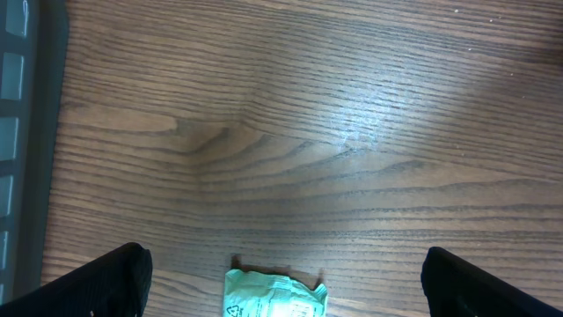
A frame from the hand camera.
<question>So how far away from us is the surface at column 263, row 39 in this picture? Use inches.</question>
<answer>8.1</answer>
<question>The surface at column 332, row 63 from the surface at column 398, row 106, distance? Use inches.</question>
<answer>2.2</answer>
<question>i need the depth for the surface at column 515, row 187
Use inches.</question>
<answer>8.3</answer>
